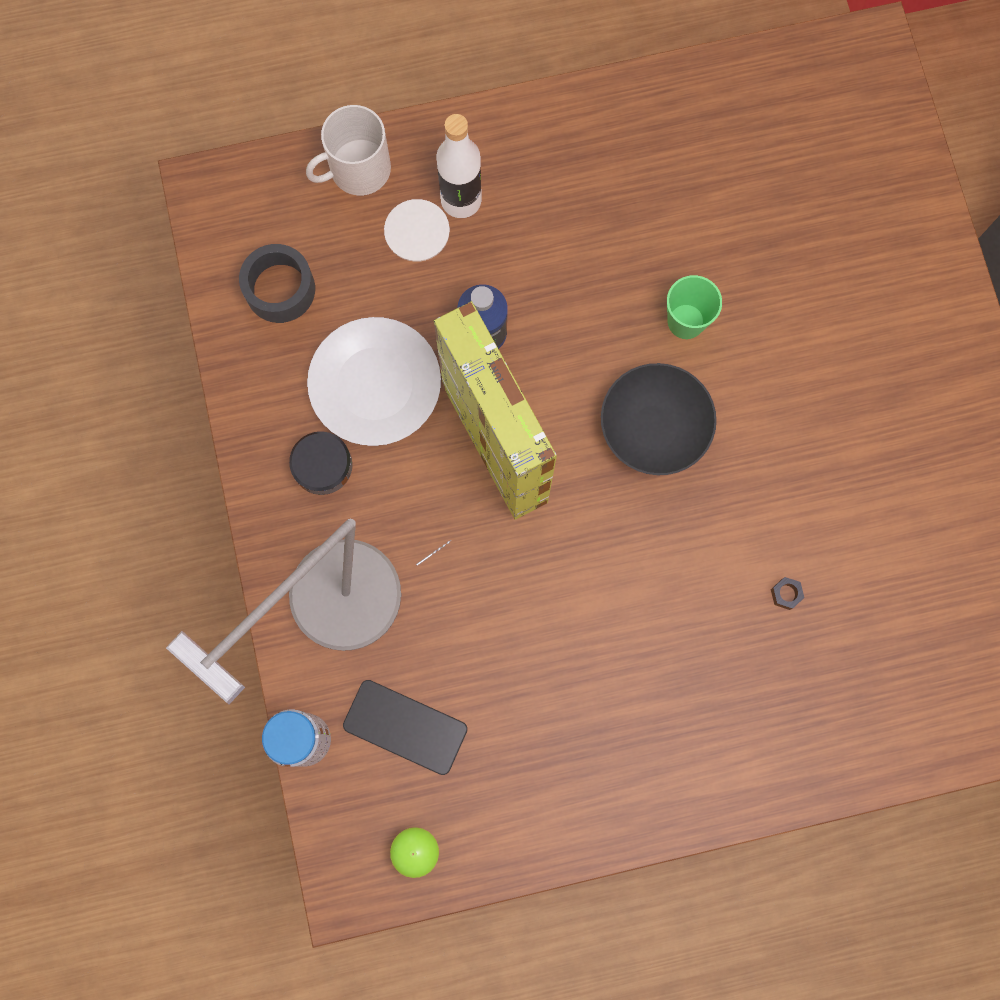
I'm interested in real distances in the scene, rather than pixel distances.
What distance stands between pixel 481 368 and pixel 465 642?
0.42m

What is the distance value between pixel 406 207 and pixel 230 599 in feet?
3.28

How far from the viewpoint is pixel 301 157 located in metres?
1.96

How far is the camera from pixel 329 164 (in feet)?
6.22

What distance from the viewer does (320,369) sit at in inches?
73.98

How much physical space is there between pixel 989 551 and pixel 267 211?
1142 mm

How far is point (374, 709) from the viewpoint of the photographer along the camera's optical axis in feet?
5.88

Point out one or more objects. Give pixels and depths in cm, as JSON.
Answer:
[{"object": "plate", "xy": [374, 381], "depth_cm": 188.6}, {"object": "mug", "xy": [353, 144], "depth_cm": 195.7}]

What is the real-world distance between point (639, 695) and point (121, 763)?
1209mm

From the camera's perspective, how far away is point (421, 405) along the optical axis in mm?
1870

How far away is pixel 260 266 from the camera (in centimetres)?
190.2

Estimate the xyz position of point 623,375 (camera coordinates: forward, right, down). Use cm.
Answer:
(183.5, 17.2, -17.3)

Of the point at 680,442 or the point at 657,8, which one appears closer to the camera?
the point at 680,442

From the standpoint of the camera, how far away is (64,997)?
2.46m

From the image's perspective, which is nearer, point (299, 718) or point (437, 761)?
point (299, 718)

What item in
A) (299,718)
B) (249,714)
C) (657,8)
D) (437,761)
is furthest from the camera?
(657,8)

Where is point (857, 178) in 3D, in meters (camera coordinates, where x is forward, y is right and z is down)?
(1.952, 0.528, -0.475)

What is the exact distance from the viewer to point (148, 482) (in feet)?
8.72
